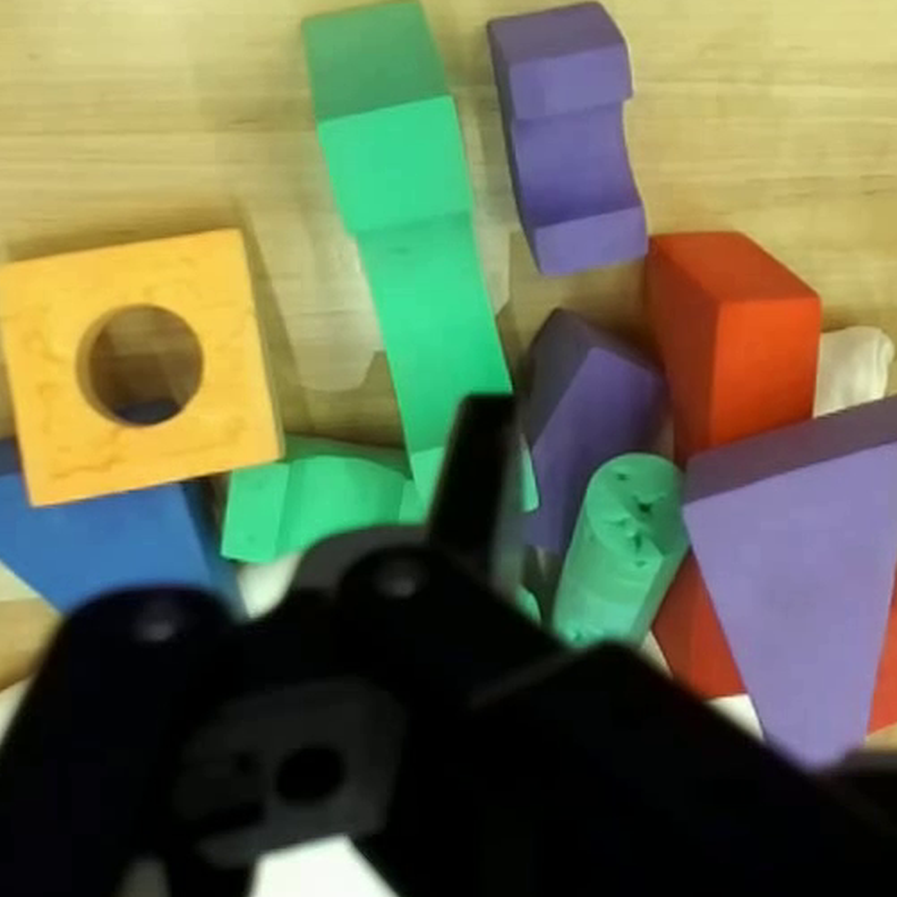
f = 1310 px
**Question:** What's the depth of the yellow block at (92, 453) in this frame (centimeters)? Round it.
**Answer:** 40 centimeters.

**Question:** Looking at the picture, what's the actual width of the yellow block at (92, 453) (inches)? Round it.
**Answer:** 3 inches.

